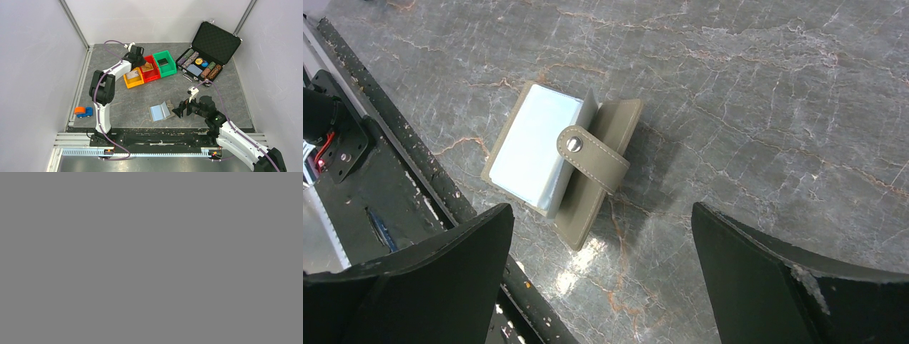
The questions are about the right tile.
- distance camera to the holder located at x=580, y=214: 7.8 inches.
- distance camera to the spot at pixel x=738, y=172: 8.3 inches.
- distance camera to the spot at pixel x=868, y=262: 6.8 inches.
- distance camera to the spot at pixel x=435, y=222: 12.0 inches.
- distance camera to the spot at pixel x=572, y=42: 11.5 inches.
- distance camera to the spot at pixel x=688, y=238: 8.4 inches.
